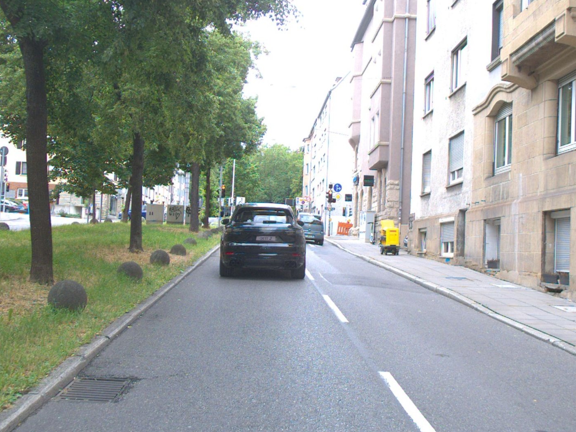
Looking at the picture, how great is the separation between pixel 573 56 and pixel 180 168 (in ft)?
80.1

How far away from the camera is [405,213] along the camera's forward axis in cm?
3490

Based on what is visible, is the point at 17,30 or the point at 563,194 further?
the point at 563,194

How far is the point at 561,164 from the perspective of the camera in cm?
1511

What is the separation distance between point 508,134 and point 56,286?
13712 millimetres

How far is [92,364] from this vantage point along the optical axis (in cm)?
640

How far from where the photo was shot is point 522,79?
53.9 feet

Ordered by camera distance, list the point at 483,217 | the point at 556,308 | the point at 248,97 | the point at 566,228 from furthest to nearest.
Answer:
the point at 248,97
the point at 483,217
the point at 566,228
the point at 556,308

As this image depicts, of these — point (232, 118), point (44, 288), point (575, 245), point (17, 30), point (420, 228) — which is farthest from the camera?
point (232, 118)

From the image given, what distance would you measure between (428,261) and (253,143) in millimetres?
18733

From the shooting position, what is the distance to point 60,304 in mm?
8199

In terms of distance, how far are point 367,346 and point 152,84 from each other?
24.2 ft

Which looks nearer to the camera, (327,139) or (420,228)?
(420,228)

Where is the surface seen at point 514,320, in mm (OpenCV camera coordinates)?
(3777, 1660, 11128)

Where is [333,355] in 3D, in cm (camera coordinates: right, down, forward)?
(49, 144, 720)

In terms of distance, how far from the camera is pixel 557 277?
15.0 metres

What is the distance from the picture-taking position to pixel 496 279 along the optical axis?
58.9 feet

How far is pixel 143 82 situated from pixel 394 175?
78.0ft

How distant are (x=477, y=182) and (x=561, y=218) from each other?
551 cm

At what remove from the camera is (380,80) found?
37.5 meters

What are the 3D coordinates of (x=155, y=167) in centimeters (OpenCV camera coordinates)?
(-677, -238, 3378)

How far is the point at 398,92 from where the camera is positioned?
35.2m
